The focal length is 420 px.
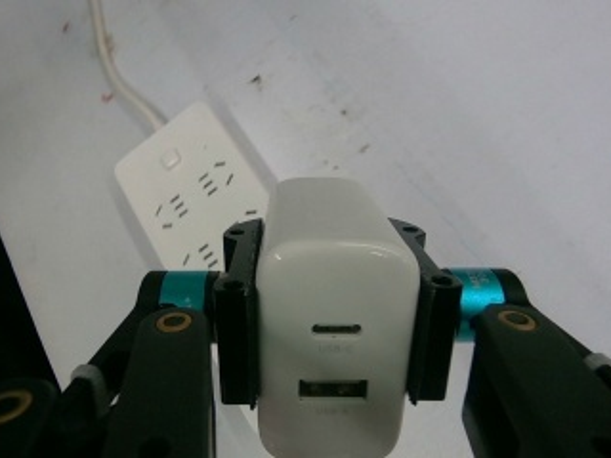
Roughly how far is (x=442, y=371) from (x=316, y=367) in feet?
0.081

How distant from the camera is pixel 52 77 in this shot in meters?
0.365

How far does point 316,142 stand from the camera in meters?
0.300

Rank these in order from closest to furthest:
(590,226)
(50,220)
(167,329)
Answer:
(167,329)
(590,226)
(50,220)

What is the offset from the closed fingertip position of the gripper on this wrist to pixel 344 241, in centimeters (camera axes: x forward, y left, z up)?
(-3.9, -0.6, 0.4)

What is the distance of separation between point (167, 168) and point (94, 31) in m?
0.183

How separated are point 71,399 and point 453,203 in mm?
253

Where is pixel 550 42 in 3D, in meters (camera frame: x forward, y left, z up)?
(0.281, -0.160, 0.122)

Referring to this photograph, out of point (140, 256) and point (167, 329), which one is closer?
point (167, 329)

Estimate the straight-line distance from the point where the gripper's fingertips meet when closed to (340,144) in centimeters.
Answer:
19.7

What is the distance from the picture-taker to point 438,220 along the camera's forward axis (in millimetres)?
273

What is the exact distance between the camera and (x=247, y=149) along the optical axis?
0.310 meters

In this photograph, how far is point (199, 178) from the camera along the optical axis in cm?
28.1

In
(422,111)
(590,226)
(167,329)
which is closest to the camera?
(167,329)

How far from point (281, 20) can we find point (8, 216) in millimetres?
287

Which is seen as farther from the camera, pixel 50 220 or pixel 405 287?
pixel 50 220

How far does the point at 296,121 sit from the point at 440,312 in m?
0.249

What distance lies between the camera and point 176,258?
273 mm

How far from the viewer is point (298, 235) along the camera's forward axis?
75mm

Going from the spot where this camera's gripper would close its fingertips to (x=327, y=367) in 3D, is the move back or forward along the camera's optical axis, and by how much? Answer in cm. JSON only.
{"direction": "back", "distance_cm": 3.3}

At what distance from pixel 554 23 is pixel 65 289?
402mm

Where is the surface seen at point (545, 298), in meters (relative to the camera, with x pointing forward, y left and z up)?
(0.252, -0.139, -0.041)

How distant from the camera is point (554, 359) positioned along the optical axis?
0.209 ft

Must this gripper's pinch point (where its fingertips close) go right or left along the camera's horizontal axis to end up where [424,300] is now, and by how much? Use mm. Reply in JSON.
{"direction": "right", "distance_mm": 21}

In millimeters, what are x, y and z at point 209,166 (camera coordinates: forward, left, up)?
(282, 67, 43)

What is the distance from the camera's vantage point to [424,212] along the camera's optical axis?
0.903 ft

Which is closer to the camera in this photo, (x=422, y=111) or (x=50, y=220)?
(x=422, y=111)
